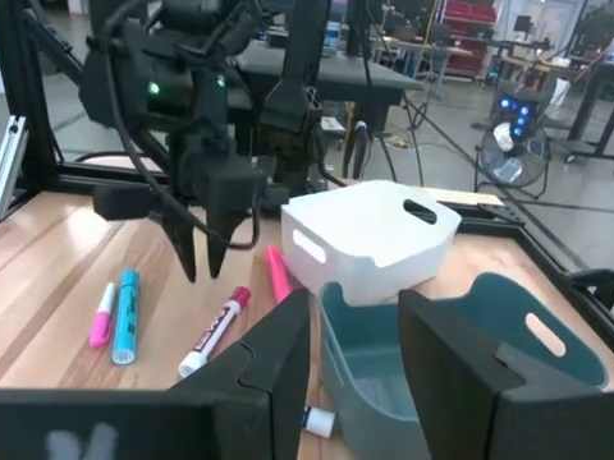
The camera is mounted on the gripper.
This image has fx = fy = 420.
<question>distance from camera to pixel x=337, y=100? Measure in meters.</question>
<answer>around 1.01 m</answer>
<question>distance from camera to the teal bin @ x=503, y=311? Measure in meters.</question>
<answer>around 0.39 m</answer>
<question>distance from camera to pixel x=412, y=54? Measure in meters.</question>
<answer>around 4.12 m</answer>
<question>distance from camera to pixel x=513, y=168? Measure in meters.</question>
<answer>around 3.13 m</answer>
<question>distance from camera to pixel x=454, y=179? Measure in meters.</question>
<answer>around 3.12 m</answer>
